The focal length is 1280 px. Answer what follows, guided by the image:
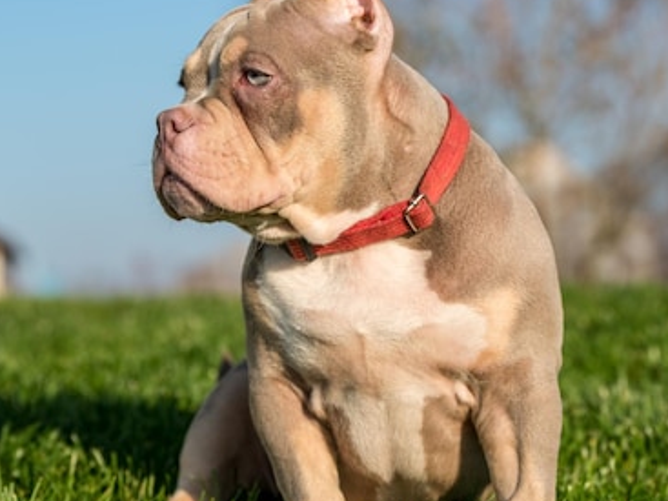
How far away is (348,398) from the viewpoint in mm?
2736

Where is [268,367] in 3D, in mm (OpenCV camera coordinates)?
(-143, 254, 2779)

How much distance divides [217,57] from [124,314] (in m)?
6.01

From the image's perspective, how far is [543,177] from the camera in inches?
639

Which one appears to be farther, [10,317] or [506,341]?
[10,317]

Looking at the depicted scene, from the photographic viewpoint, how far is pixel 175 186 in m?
2.60

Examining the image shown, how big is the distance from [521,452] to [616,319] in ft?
12.3

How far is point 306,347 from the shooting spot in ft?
8.89

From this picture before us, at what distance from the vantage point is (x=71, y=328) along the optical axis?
7.22m

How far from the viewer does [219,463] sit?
3.17 m

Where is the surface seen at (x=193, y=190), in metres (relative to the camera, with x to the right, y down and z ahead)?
(-0.28, -0.12, 2.58)

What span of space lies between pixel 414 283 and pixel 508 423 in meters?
0.35

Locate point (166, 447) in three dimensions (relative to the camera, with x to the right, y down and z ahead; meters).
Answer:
(-0.50, 0.58, 3.79)

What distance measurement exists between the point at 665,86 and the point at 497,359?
574 inches

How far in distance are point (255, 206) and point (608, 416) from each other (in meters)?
1.85

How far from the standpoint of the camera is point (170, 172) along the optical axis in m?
2.59

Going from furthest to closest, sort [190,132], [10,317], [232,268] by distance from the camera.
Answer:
1. [232,268]
2. [10,317]
3. [190,132]

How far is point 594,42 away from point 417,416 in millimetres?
14402

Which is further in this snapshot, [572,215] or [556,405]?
[572,215]

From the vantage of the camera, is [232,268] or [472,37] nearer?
[472,37]

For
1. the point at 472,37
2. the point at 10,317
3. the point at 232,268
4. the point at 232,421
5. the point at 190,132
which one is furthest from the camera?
the point at 232,268

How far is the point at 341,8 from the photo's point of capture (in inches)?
106

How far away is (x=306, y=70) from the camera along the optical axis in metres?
2.63
